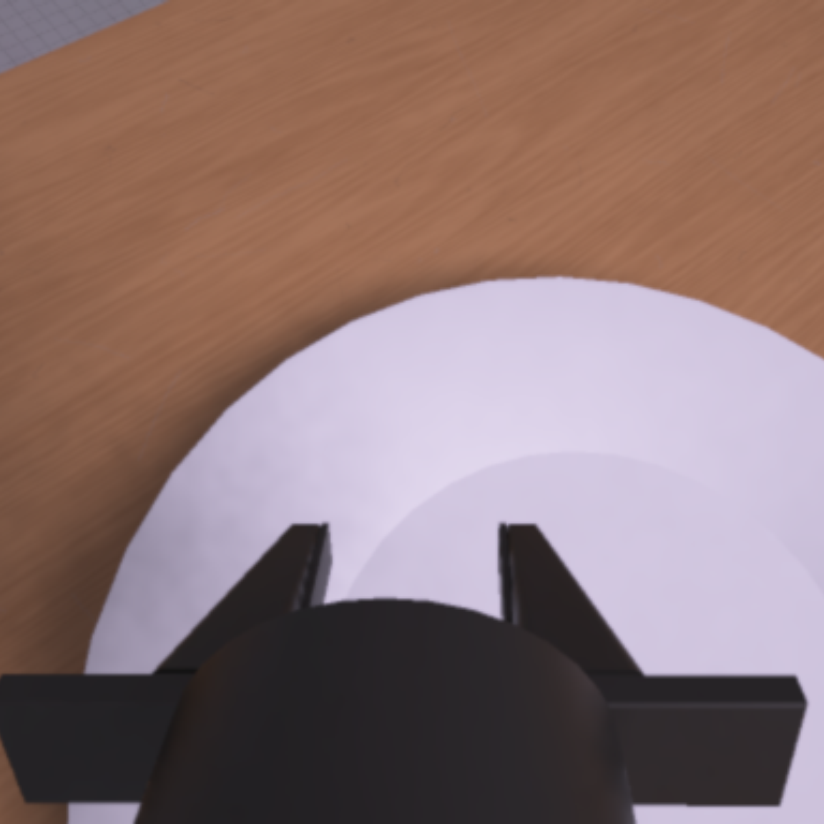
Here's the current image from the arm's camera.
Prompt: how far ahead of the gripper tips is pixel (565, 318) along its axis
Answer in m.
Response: About 0.117 meters, forward only.

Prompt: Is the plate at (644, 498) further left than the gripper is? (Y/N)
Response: N

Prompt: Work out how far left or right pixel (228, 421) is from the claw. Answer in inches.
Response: Just about 2.2 inches left.

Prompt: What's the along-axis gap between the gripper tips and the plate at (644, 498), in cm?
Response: About 7.8 centimeters along the axis.

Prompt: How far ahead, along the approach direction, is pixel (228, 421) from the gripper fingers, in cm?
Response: Still 7.4 centimeters.

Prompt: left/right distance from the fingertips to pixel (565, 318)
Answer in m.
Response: From here, 0.041 meters right.

